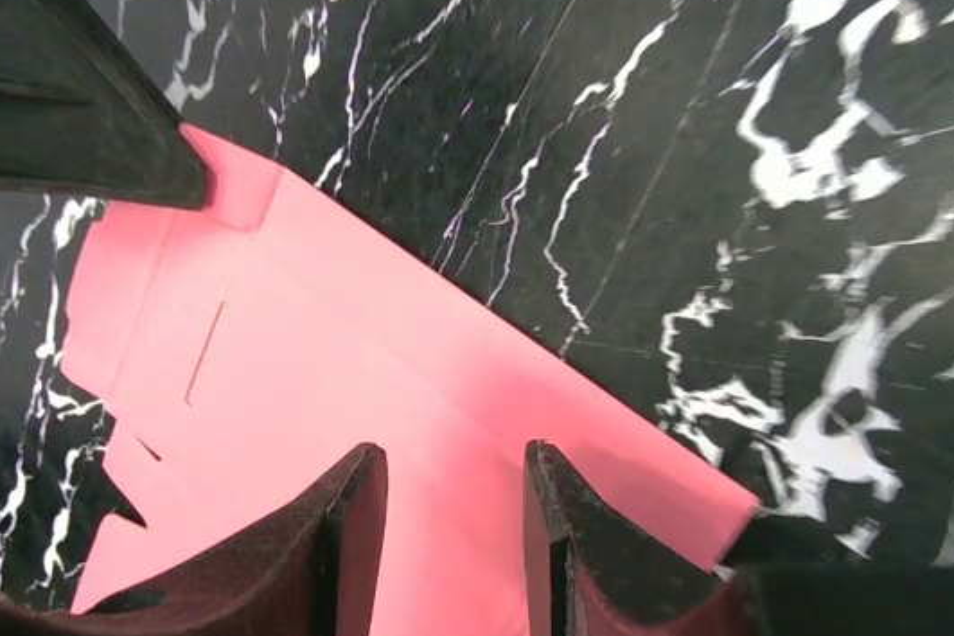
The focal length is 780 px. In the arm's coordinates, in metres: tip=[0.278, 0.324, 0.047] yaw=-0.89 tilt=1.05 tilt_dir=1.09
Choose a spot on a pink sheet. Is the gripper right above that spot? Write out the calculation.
Pink sheet: pixel (273, 344)
Going straight down, the gripper lands at: (532, 453)
Error right in the picture ≈ -0.082 m
Error up in the picture ≈ 0.029 m
Picture right, in the arm's axes = (cos(yaw), sin(yaw)) = (cos(-0.89), sin(-0.89)) = (0.629, -0.777)
Picture up, in the arm's axes = (-sin(yaw), cos(yaw)) = (0.777, 0.629)
Move = error right × picture right + error up × picture up = -0.082 × (0.629, -0.777) + 0.029 × (0.777, 0.629) = (-0.029, 0.082) m
Goal = tip + move = (0.278, 0.324) + (-0.029, 0.082) = (0.249, 0.406) m
Distance to move = √((-0.029)² + 0.082²) = 0.087 m
Lined up (within 0.02 m)? 0.087 ≥ 0.02, so no
